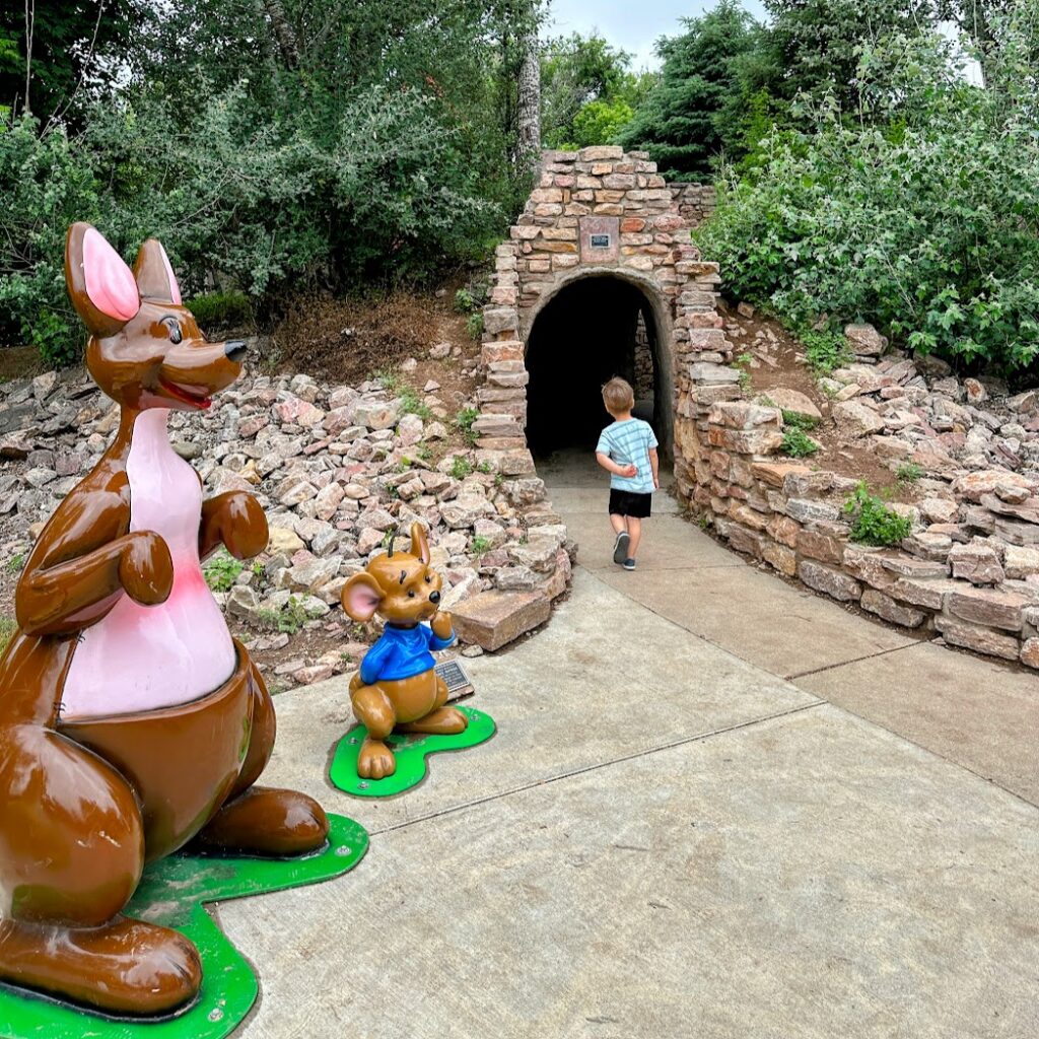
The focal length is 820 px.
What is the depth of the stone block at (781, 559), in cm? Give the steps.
Edge pixels: (762, 543), (796, 574)
True size ≈ 32.4 cm
Apparent size = √((796 − 762)² + (574 − 543)²) = 46 px
Depth = focal length × true size / apparent size = 820 × 32.4 / 46 = 577.6 cm
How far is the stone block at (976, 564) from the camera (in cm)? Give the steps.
Edge pixels: (949, 564), (1002, 564)
True size ≈ 29.7 cm
Apparent size = 1002 − 949 = 53 px
Depth = focal length × true size / apparent size = 820 × 29.7 / 53 = 459.5 cm
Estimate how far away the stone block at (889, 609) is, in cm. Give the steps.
Edge pixels: (860, 596), (922, 624)
True size ≈ 40.2 cm
Apparent size = √((922 − 860)² + (624 − 596)²) = 68 px
Depth = focal length × true size / apparent size = 820 × 40.2 / 68 = 484.8 cm
